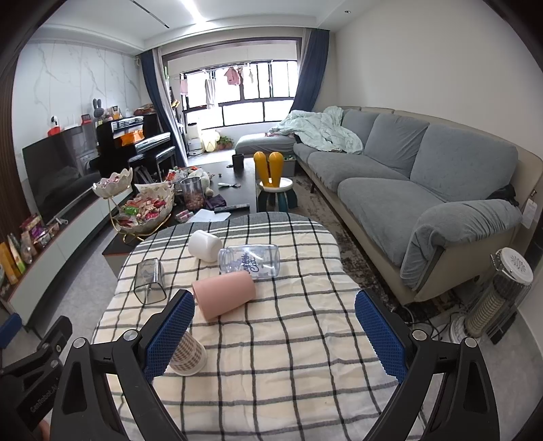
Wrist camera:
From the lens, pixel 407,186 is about one hundred eight centimetres away.
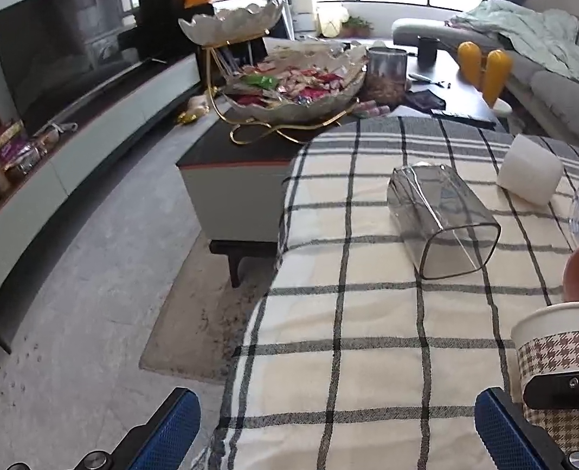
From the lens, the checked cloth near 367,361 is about twenty-one centimetres away.
